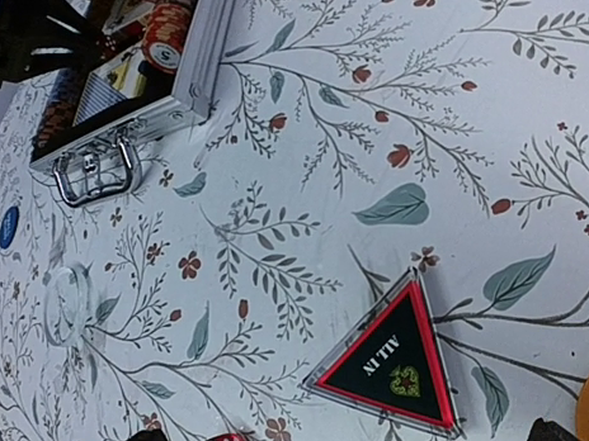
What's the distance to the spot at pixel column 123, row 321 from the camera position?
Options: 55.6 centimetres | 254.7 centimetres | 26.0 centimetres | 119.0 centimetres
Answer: 26.0 centimetres
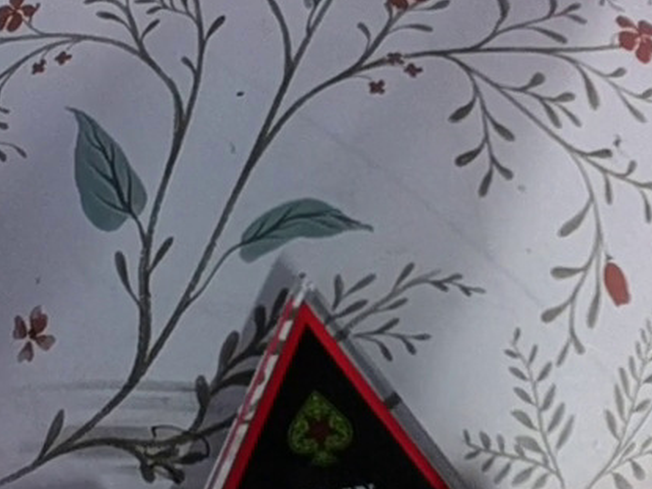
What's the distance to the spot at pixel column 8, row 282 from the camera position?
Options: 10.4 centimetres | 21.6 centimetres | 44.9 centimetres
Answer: 10.4 centimetres
